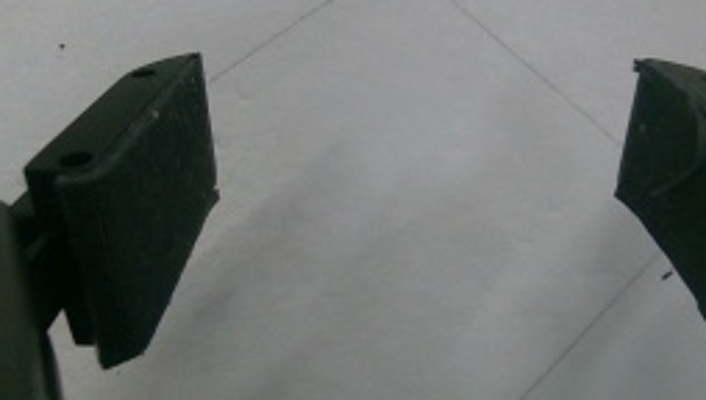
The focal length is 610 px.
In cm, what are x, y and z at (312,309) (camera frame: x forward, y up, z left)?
(12.0, -2.1, 0.8)

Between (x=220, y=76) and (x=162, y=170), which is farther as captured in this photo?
(x=220, y=76)

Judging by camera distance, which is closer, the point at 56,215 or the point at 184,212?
the point at 56,215

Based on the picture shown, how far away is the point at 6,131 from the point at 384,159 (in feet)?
0.274

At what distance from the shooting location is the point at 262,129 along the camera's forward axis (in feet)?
0.441

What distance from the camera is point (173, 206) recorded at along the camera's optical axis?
3.67 inches

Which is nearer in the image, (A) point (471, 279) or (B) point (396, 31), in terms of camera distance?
(A) point (471, 279)

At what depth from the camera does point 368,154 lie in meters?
0.132

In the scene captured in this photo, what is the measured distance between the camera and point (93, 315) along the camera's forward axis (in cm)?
8.0

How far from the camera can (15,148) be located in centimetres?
13.3

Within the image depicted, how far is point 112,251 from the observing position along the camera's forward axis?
0.075 meters

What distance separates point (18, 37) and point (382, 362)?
0.373 ft

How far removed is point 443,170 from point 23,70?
9.9cm

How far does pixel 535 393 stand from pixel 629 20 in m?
0.092

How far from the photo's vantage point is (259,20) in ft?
0.476

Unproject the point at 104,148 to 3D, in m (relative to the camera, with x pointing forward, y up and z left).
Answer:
(0.075, 0.006, 0.031)

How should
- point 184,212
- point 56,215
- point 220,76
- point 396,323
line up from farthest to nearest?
1. point 220,76
2. point 396,323
3. point 184,212
4. point 56,215

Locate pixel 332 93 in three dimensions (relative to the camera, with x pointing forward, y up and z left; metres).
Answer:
(0.137, 0.025, 0.005)

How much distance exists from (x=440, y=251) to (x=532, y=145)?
0.106 ft

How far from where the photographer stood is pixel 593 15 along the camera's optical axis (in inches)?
5.68

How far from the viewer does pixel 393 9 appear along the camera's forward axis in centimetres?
14.6

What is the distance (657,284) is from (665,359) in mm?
14

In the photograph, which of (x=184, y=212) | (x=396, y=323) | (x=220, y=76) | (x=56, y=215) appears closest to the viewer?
(x=56, y=215)
